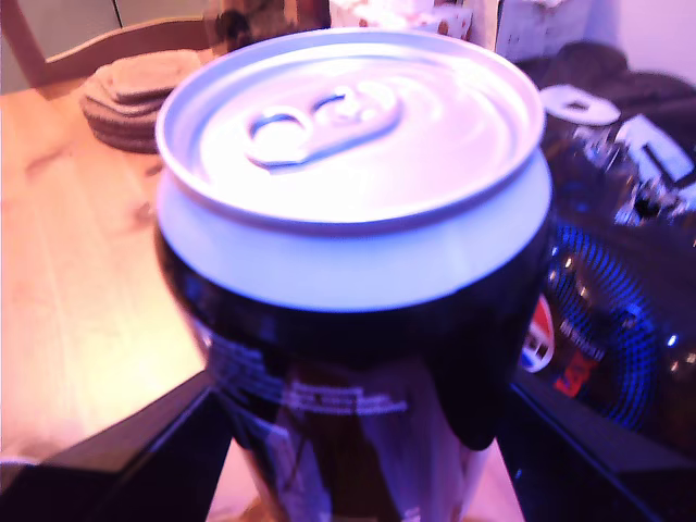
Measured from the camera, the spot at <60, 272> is 15.7 in away.
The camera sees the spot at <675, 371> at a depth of 7.9 in.
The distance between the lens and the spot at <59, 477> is 2.4 in.
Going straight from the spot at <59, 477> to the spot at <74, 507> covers 0.2 in.
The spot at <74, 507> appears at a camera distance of 2.6 in.
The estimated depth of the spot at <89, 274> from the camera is 15.6 in.
